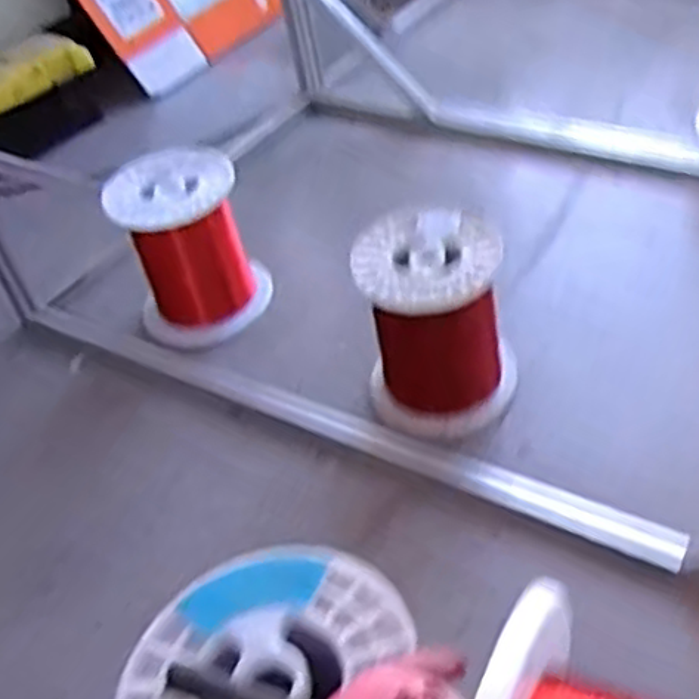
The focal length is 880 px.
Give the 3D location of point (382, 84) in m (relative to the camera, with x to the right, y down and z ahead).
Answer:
(0.070, -0.558, 1.849)

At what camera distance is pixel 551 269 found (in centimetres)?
143.2

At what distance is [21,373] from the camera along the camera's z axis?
4.682ft

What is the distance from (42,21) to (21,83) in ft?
0.71

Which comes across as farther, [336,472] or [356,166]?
[356,166]

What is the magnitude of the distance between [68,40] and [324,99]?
559mm

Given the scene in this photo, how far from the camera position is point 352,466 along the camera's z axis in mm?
1202

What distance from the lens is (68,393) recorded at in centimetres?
138.1

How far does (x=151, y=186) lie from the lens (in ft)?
4.33

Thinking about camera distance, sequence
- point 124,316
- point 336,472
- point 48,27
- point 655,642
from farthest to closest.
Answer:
point 48,27 → point 124,316 → point 336,472 → point 655,642

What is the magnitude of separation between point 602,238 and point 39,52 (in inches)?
46.25

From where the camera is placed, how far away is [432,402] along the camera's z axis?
3.909 ft

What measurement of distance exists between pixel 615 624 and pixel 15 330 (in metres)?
1.00

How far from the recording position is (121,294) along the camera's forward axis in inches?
58.91

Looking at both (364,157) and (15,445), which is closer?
(15,445)

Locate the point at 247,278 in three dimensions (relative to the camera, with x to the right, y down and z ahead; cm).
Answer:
(-15.8, -11.3, 141.8)

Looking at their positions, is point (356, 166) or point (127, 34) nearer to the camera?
point (356, 166)

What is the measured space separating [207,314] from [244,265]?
96 millimetres

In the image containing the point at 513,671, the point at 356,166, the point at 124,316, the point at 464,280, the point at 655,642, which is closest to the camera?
the point at 513,671

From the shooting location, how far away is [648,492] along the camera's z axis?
111.7 cm

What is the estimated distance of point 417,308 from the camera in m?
1.08

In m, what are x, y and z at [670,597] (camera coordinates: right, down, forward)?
(0.357, 0.277, 0.964)

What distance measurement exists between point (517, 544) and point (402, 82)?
1158mm
